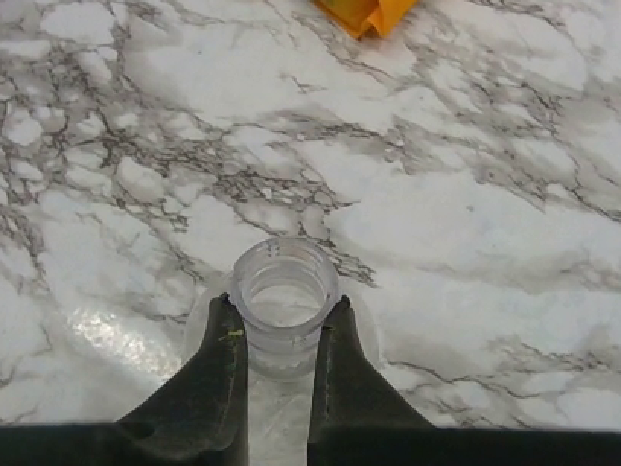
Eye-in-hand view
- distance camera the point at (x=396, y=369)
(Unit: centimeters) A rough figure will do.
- I'd say 34 cm.
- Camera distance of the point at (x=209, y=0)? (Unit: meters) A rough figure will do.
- Its depth is about 0.45 m.
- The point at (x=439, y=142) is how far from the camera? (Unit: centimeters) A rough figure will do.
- The depth is 40 cm.
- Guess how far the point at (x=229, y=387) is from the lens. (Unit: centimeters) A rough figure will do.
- Looks like 9 cm.
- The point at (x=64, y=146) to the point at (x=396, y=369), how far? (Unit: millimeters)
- ~259 mm
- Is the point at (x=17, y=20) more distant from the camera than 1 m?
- No.
